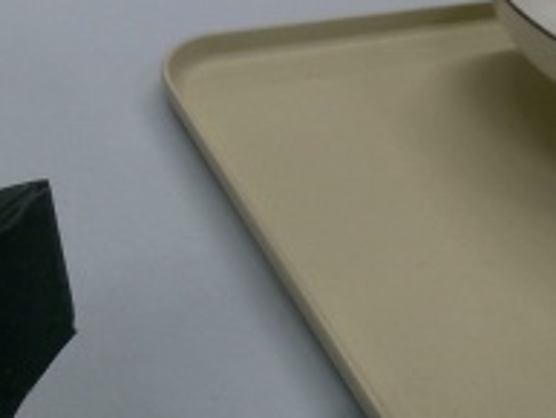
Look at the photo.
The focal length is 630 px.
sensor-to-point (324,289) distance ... 21 cm
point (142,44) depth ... 30 cm
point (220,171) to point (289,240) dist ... 4 cm
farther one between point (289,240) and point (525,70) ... point (525,70)
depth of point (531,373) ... 19 cm
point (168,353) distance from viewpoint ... 19 cm
